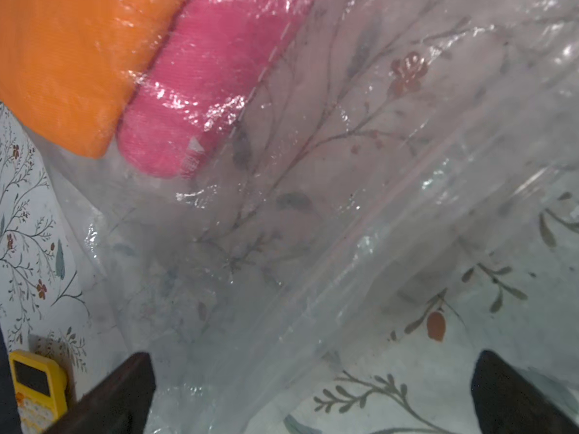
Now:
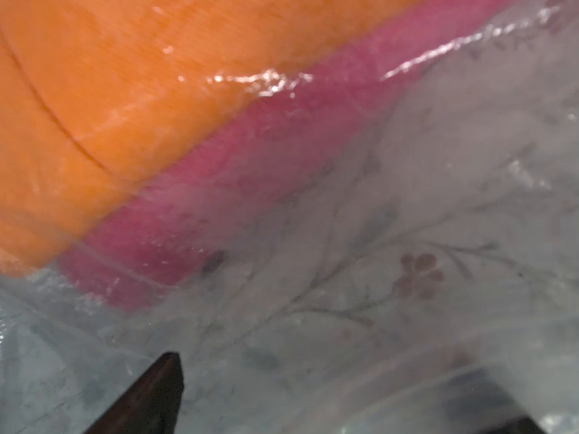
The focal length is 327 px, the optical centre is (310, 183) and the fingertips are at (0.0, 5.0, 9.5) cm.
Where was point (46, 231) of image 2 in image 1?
[109, 92]
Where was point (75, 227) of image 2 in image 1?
[128, 79]
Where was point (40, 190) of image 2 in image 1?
[99, 45]
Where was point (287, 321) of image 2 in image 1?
[309, 158]
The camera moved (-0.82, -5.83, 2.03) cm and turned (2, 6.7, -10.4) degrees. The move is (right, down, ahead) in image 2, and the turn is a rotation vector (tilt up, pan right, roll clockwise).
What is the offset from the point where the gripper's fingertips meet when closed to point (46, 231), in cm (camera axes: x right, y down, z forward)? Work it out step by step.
In image 1: (109, 92)
Lens distortion: small
Corrected for the turn = (109, 92) rotated by (-2, -6.7, 10.4) degrees = (76, 57)
Shift in y = 57 - 231 = -174 px
Pixels from centre = 57 - 183 = -126 px
Depth = (focal length * move down - pixels from centre * move ahead) / shift = (327 * (-5.83) - (-126) * 2.03) / (-174) = (-1906.41 - (-255.78)) / (-174) = -1650.63 / (-174) = 9.5 cm
Right of the camera = (x - centre x) * depth / focal length = (46 - 310) * 9.5 / 327 = -7.7 cm
Down from the camera = (y - centre y) * depth / focal length = (231 - 183) * 9.5 / 327 = 1.4 cm
From the fingertips = (right, down, depth) - fingertips = (-7.7, 1.4, 9.5) - (0.0, 5.0, 9.5) = (-7.7, -3.6, 0.0) cm
Is that point where the fingertips would close? no
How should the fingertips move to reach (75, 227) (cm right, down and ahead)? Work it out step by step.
In image 1: (128, 79)
Lens distortion: small
Corrected for the turn = (128, 79) rotated by (-2, -6.7, 10.4) degrees = (100, 48)
Shift in y = 48 - 227 = -179 px
Pixels from centre = 48 - 183 = -135 px
Depth = (focal length * move down - pixels from centre * move ahead) / shift = (327 * (-5.83) - (-135) * 2.03) / (-179) = (-1906.41 - (-274.05)) / (-179) = -1632.36 / (-179) = 9.1 cm
Right of the camera = (x - centre x) * depth / focal length = (75 - 310) * 9.1 / 327 = -6.5 cm
Down from the camera = (y - centre y) * depth / focal length = (227 - 183) * 9.1 / 327 = 1.2 cm
From the fingertips = (right, down, depth) - fingertips = (-6.5, 1.2, 9.1) - (0.0, 5.0, 9.5) = (-6.5, -3.8, -0.4) cm
Is that point where the fingertips would close? no
